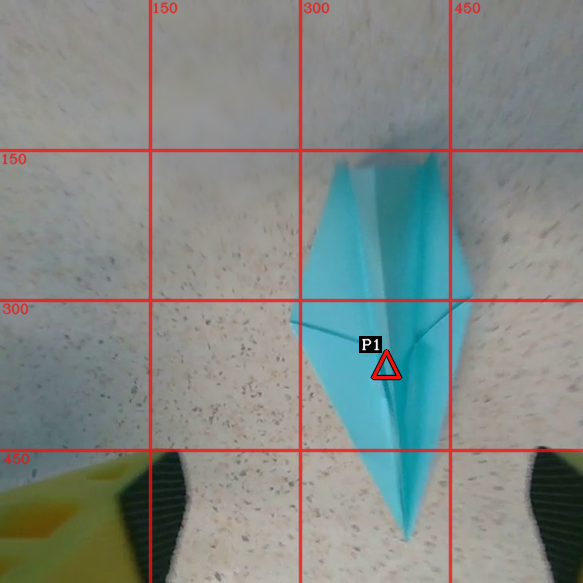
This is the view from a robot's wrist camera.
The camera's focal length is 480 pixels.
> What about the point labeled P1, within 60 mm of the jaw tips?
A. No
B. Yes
A
